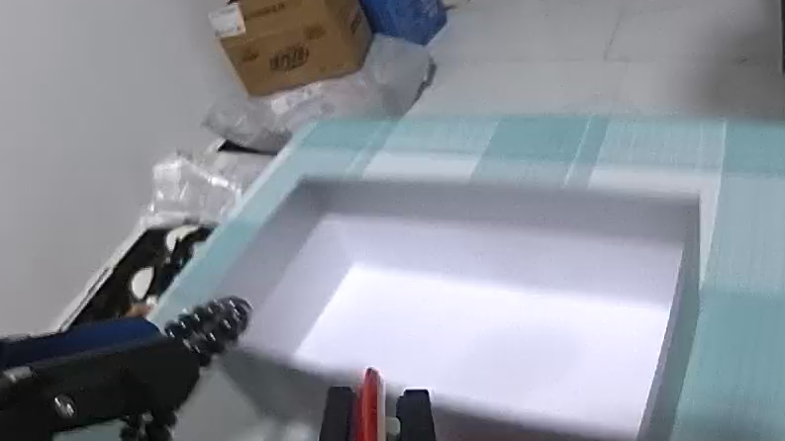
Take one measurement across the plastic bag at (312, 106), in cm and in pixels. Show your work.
True size ≈ 46.1 cm
Endpoints: (232, 141), (430, 57)
Size in pixels = sqrt((430 - 232)^2 + (141 - 57)^2) = 215 px
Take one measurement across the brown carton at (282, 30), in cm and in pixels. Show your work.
True size ≈ 29.0 cm
Endpoints: (225, 52), (358, 2)
Size in pixels = sqrt((358 - 225)^2 + (52 - 2)^2) = 142 px
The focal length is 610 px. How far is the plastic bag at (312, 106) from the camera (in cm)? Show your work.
Depth = focal length * true size / size in pixels = 610 * 46.1 / 215 = 130.8 cm
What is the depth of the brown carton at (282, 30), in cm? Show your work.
Depth = focal length * true size / size in pixels = 610 * 29.0 / 142 = 124.6 cm
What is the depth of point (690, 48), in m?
1.076
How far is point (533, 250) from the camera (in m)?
0.249
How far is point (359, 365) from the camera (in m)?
0.276
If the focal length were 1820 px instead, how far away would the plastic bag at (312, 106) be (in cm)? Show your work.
Depth = focal length * true size / size in pixels = 1820 * 46.1 / 215 = 390.2 cm
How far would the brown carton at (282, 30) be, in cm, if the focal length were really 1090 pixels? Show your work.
Depth = focal length * true size / size in pixels = 1090 * 29.0 / 142 = 222.6 cm
